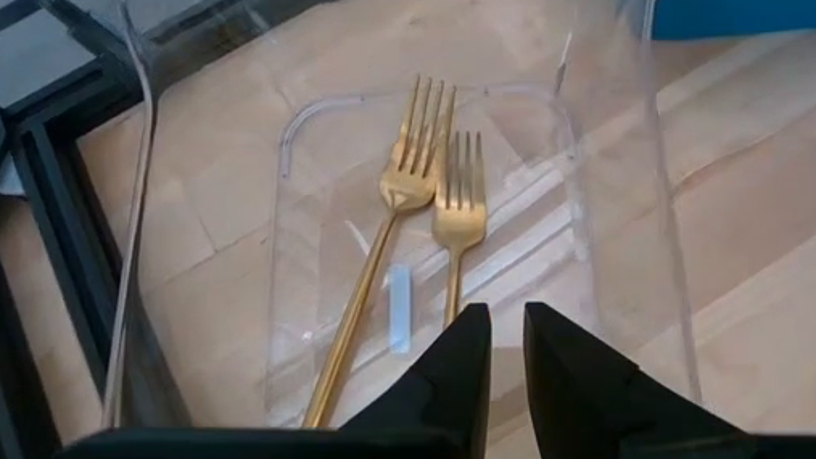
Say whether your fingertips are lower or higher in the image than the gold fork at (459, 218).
Lower.

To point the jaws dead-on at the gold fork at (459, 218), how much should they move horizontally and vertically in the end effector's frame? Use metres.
left by 0.009, then down by 0.020

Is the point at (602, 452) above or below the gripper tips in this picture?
Below.

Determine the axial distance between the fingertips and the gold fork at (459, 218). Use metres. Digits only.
0.131

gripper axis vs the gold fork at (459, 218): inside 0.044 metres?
Yes.

